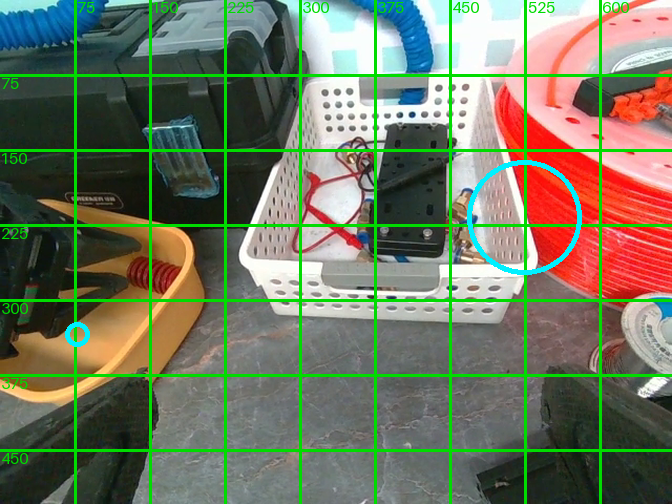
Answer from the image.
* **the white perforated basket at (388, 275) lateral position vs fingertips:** 0.033 metres to the right
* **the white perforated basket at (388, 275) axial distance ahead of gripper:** 0.165 metres
